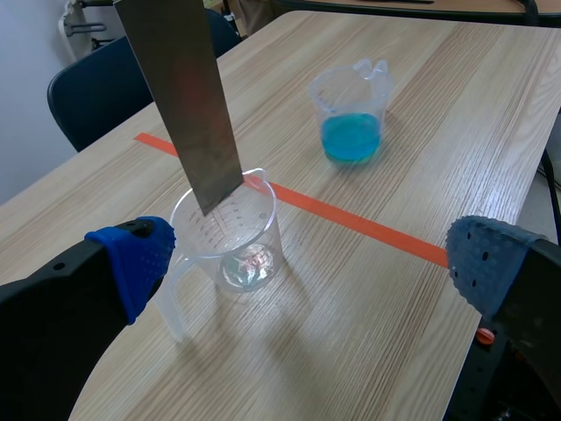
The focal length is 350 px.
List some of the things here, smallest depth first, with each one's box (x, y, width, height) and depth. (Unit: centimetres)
1. orange tape strip: [135, 133, 312, 135], 34.1 cm
2. clear plastic measuring cup: [155, 168, 129, 172], 37.7 cm
3. clear plastic measuring cup: [309, 59, 84, 102], 45.3 cm
4. dark blue chair: [47, 10, 194, 142], 62.8 cm

